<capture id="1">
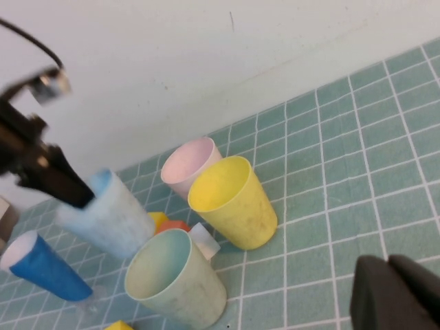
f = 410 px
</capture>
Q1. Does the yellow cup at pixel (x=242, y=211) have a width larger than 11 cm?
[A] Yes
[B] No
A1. [B] No

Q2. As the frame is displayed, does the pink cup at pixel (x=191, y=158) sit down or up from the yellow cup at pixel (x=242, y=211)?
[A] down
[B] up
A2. [B] up

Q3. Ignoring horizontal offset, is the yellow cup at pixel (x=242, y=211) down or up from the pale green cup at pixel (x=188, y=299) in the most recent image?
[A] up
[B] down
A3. [A] up

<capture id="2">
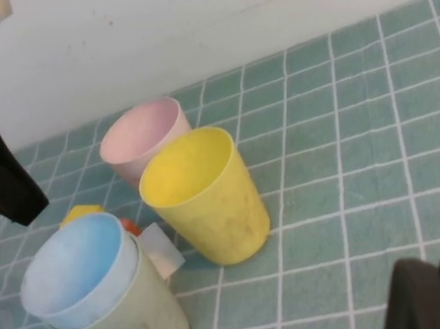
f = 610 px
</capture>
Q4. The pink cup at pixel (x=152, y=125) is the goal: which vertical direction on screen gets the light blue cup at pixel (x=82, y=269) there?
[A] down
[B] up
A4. [B] up

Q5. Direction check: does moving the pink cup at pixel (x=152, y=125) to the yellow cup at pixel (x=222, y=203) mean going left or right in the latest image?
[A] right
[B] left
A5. [A] right

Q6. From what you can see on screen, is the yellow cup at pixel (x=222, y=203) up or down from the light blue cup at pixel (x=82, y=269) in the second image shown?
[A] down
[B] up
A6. [B] up

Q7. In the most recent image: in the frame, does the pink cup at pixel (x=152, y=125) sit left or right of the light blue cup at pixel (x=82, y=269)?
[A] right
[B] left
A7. [A] right

